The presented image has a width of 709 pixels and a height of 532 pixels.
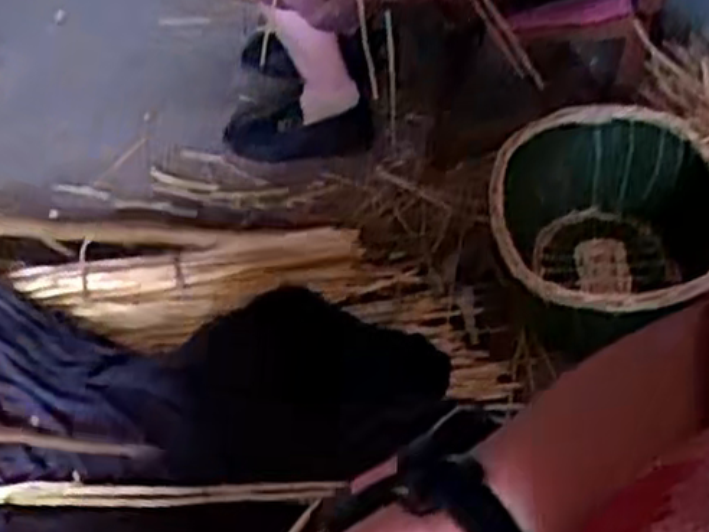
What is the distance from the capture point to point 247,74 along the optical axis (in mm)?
2141

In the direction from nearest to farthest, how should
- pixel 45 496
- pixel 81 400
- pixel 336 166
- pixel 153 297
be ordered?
pixel 45 496 < pixel 81 400 < pixel 153 297 < pixel 336 166

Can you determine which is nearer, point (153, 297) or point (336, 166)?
point (153, 297)

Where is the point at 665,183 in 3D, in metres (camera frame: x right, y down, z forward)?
(0.482, -0.127, 1.575)

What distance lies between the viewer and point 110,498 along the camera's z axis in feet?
3.678

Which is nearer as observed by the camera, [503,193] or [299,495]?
[299,495]

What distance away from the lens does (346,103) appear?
1876 mm

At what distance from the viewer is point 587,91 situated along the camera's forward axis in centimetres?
183.6

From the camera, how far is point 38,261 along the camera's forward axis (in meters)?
1.415

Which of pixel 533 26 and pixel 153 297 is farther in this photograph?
pixel 533 26

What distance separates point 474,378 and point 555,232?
361mm

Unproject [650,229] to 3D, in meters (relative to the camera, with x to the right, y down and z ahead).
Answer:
(0.469, -0.056, 1.602)

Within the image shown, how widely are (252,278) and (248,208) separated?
0.251 metres

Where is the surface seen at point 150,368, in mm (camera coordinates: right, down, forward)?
(-258, 129, 1241)

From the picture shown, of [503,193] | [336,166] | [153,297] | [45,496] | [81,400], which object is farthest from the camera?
[336,166]

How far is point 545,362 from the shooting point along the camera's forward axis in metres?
1.421

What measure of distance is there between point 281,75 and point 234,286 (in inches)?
26.42

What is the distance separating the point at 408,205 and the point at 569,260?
290mm

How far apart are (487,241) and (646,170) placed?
27.0 centimetres

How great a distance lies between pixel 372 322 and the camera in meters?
1.387

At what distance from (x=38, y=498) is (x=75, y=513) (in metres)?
0.054

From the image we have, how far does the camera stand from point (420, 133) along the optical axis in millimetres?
1991

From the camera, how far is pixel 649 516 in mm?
247
